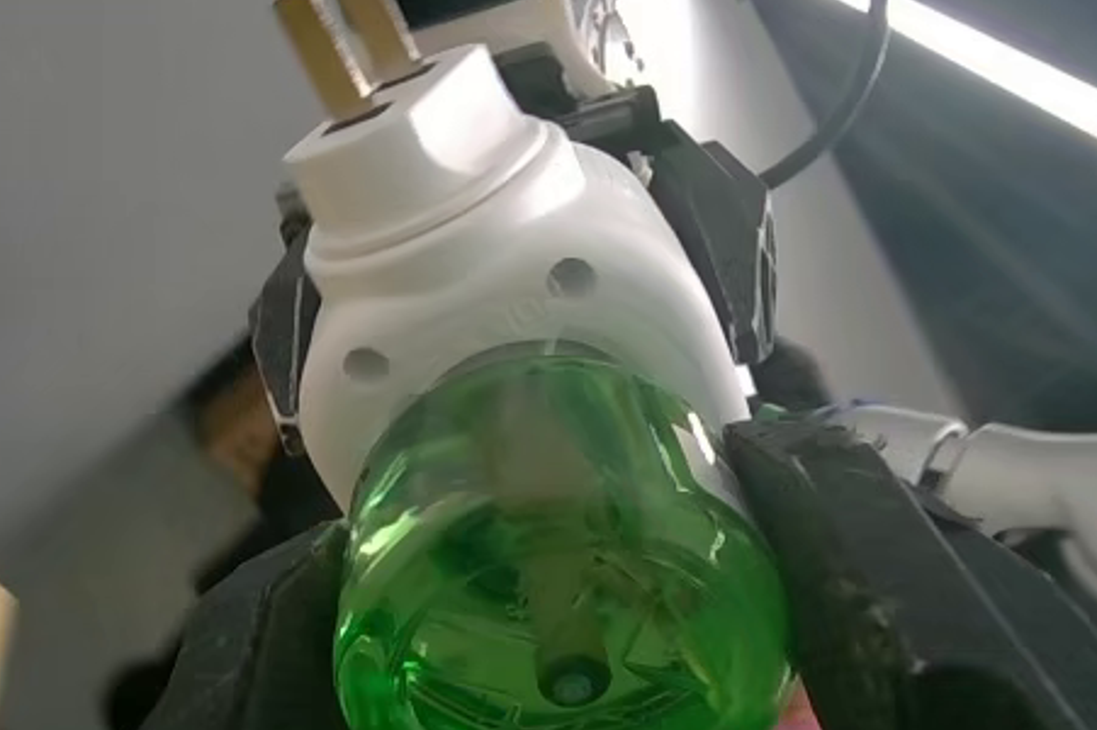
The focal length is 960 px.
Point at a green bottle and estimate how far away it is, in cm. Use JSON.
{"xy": [560, 602], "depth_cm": 8.4}
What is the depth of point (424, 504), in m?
0.084
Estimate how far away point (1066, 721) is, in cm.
6.2
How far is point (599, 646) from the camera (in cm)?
8.5
